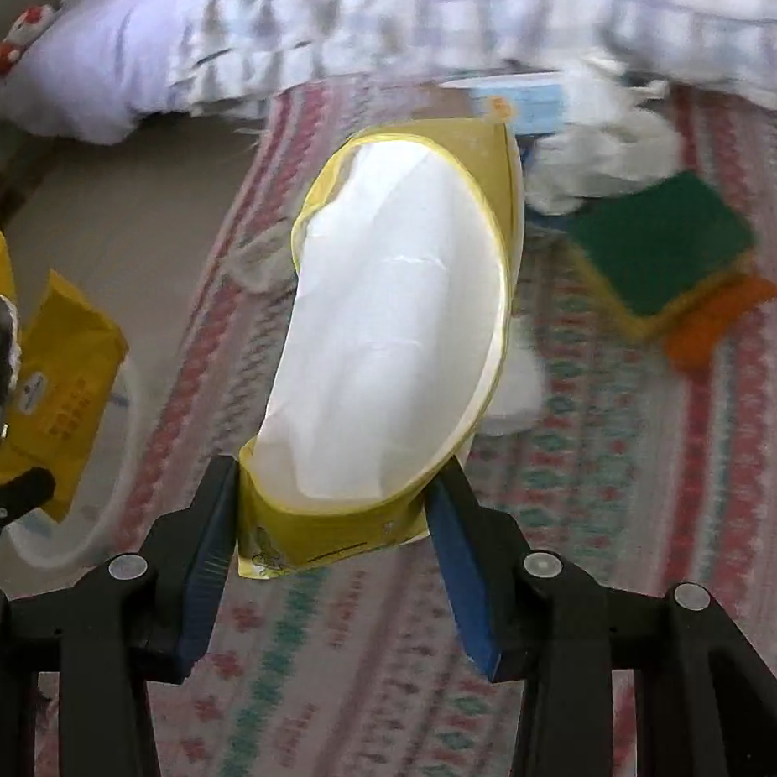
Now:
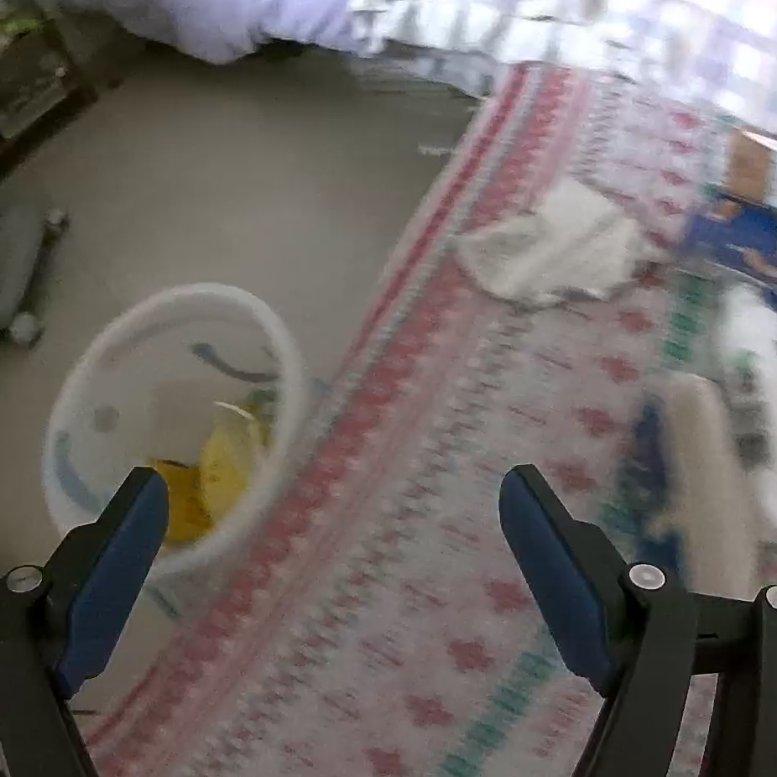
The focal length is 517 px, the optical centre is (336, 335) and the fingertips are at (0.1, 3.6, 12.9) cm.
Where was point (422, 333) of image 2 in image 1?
[214, 336]
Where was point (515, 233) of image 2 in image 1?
[269, 239]
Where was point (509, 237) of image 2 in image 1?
[264, 244]
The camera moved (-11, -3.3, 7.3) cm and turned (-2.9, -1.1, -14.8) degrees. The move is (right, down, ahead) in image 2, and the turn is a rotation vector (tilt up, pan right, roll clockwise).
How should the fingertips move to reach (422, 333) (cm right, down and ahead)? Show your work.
Match in image 1: (214, 336)
Lens distortion: small
Without the rotation = (214, 336) rotated by (2.9, 1.1, 14.8) degrees = (231, 280)
Disparity in x = 231 − 422 = -191 px
Pixels from centre = 231 − 336 = -105 px
Depth = (focal length × move right − pixels from centre × move ahead) / disparity = (517 × (-11) − (-105) × 7.3) / (-191) = (-5687 − (-766.5)) / (-191) = -4920.5 / (-191) = 25.8 cm
Right of the camera = (x − centre x) × depth / focal length = (422 − 336) × 25.8 / 517 = 4.3 cm
Down from the camera = (y − centre y) × depth / focal length = (333 − 335) × 25.8 / 517 = -0.1 cm
From the fingertips = (right, down, depth) − fingertips = (4.3, -0.1, 25.8) − (0.1, 3.6, 12.9) = (4.2, -3.7, 12.9) cm
Would closing now pinch that exact spot? no
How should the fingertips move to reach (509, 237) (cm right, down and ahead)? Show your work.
Match in image 1: (264, 244)
Lens distortion: small
Without the rotation = (264, 244) rotated by (2.9, 1.1, 14.8) degrees = (302, 203)
Disparity in x = 302 − 509 = -207 px
Pixels from centre = 302 − 336 = -34 px
Depth = (focal length × move right − pixels from centre × move ahead) / disparity = (517 × (-11) − (-34) × 7.3) / (-207) = (-5687 − (-248.2)) / (-207) = -5438.8 / (-207) = 26.3 cm
Right of the camera ≈ 9.3 cm
Down from the camera ≈ -5.2 cm
From the fingertips = (right, down, depth) − fingertips = (9.3, -5.2, 26.3) − (0.1, 3.6, 12.9) = (9.2, -8.8, 13.4) cm
Would closing now pinch that exact spot? no
